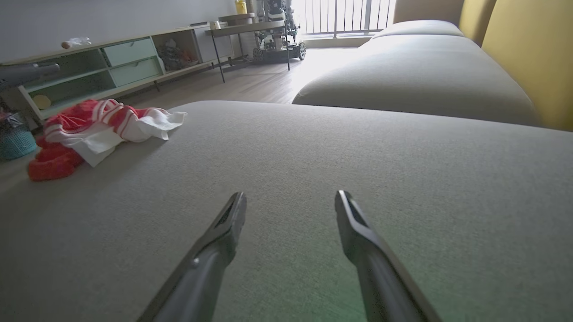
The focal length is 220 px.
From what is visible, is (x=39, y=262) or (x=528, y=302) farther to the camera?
(x=39, y=262)

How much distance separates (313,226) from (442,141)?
18.3 cm

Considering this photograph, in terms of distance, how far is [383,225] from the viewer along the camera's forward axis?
0.526 ft

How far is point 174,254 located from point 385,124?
0.273 m

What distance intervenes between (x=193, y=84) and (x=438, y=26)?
202.9 centimetres

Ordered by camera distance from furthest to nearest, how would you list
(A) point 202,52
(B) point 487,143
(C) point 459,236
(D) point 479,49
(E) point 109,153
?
(A) point 202,52, (D) point 479,49, (E) point 109,153, (B) point 487,143, (C) point 459,236

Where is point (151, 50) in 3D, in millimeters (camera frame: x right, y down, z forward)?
(-1116, -907, 1819)

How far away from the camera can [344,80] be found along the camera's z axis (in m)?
0.576

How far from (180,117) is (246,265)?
0.307 metres

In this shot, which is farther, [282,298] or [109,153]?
[109,153]

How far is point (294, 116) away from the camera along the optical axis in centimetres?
34.5

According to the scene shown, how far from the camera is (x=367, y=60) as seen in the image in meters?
0.718

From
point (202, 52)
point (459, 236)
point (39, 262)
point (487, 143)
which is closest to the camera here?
point (459, 236)

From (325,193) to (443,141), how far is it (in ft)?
0.512

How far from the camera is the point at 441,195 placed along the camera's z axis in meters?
0.176

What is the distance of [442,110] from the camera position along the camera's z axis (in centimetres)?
45.7

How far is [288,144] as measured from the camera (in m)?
0.270

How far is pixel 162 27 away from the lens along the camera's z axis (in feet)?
7.064

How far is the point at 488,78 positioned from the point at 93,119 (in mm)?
788

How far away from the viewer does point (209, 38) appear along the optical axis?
2.233 m

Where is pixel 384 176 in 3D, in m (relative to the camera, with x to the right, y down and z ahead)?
(0.090, 0.015, 0.203)

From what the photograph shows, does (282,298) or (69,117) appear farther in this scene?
(69,117)

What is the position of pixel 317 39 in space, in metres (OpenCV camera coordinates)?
(0.458, -1.757, 3.225)
